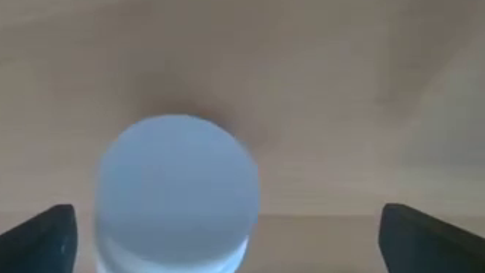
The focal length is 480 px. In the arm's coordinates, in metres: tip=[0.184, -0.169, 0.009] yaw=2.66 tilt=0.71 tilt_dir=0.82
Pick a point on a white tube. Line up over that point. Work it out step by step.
White tube: at (176, 213)
Where the gripper would land: (236, 230)
Offset right in the image ~ -0.013 m
Offset up in the image ~ 0.008 m
Image right, in the arm's axes = (cos(yaw), sin(yaw)) = (cos(2.66), sin(2.66)) = (-0.886, 0.463)
Image up, in the arm's axes = (-sin(yaw), cos(yaw)) = (-0.463, -0.886)
Move = offset right * image right + offset up * image up = -0.013 * (-0.886, 0.463) + 0.008 * (-0.463, -0.886) = (0.008, -0.013) m
Goal = tip + move = (0.184, -0.169) + (0.008, -0.013) = (0.192, -0.182) m
Distance to move = sqrt(0.008**2 + (-0.013)**2) = 0.015 m
Already lined up (within 0.02 m)? 0.015 < 0.02, so yes
